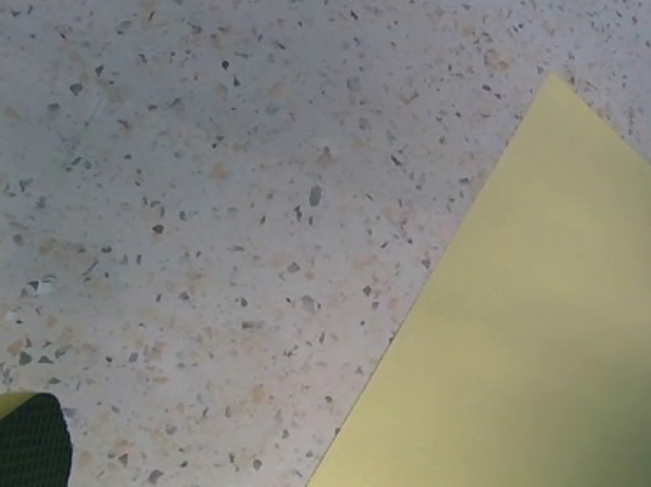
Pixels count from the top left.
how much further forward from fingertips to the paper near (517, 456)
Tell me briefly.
7.4 cm ahead.
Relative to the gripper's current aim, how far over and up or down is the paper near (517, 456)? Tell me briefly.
That's 3.8 cm right and 9.0 cm down.
